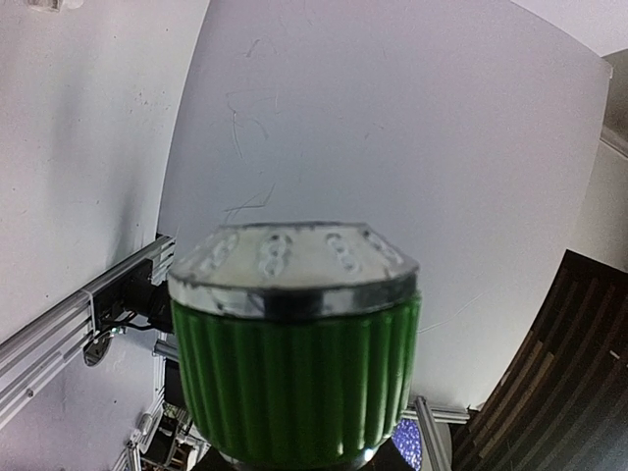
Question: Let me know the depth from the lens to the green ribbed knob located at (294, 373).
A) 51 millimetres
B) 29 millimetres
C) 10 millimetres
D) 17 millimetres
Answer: A)

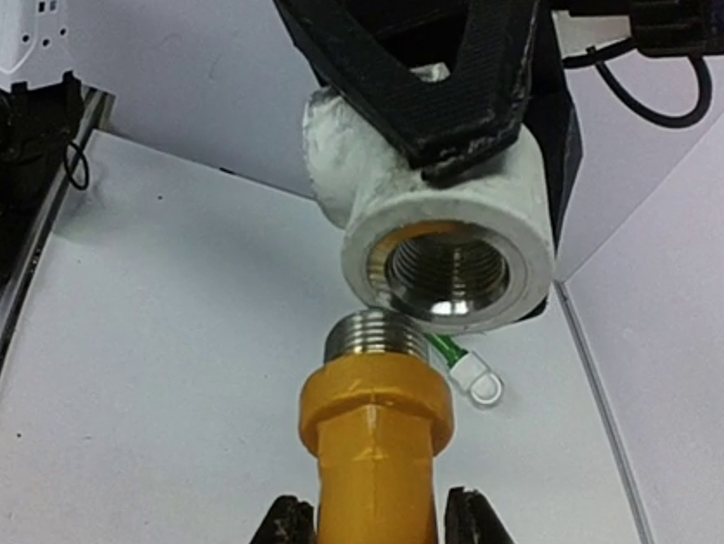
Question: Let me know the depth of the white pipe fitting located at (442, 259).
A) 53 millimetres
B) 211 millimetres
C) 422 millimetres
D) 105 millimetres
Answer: D)

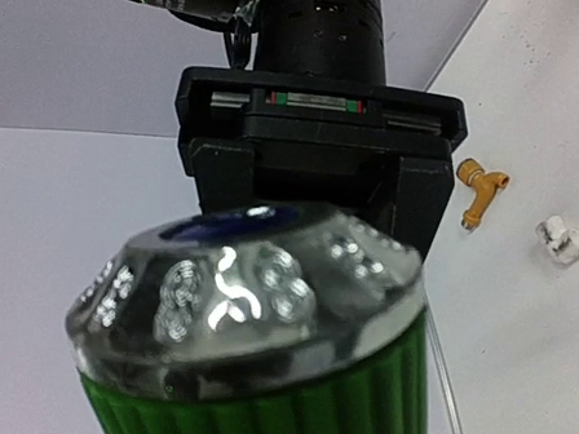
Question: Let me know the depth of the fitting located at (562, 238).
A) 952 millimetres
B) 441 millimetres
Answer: B)

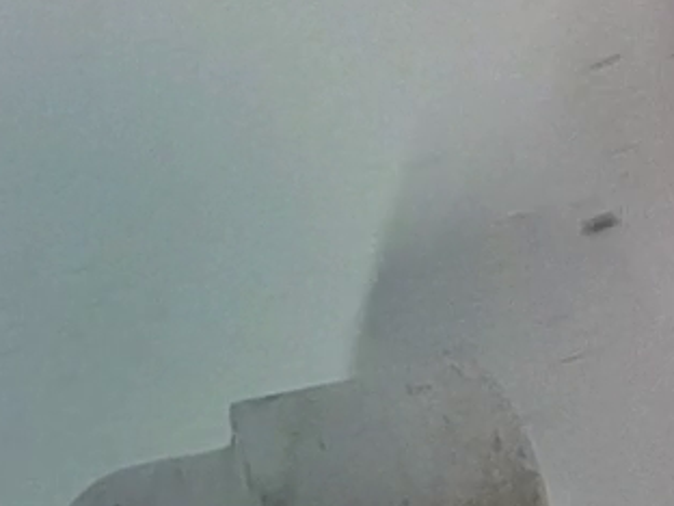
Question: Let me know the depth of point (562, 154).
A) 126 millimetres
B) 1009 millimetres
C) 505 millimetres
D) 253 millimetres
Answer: A)

